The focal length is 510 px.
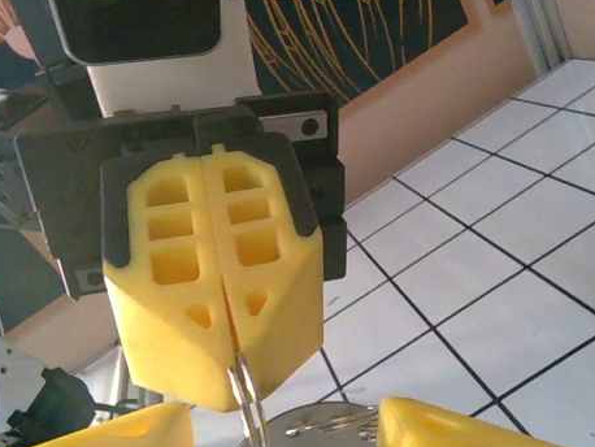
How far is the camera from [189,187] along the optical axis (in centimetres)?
13.0

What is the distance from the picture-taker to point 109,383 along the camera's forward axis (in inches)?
27.25

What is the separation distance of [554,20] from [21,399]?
0.819m

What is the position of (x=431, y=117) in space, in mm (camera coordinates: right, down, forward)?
(202, -159, 789)

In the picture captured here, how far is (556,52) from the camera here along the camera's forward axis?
0.778m

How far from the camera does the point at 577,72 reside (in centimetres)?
70.4

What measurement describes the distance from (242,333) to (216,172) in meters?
0.048

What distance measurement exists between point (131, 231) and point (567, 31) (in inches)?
32.07

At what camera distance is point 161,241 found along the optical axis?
0.385 ft

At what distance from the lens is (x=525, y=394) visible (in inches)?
14.54

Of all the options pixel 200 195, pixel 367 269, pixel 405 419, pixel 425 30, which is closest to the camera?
pixel 405 419

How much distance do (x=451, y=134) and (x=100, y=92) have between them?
722mm

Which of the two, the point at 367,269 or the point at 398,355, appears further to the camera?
the point at 367,269

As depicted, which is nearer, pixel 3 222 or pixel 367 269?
pixel 3 222

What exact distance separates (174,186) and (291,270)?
41mm

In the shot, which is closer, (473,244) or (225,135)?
(225,135)

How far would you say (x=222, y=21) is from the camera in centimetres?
14.3

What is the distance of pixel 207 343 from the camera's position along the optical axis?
0.332 feet

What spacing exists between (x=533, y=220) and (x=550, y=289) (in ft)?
0.327

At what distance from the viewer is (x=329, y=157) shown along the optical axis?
18.5 centimetres

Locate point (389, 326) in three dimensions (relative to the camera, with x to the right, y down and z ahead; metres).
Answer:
(0.088, 0.100, 0.499)

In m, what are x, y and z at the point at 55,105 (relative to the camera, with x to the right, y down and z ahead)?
(-0.109, -0.053, 0.226)

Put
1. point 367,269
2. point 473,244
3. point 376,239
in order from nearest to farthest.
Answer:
point 473,244 → point 367,269 → point 376,239
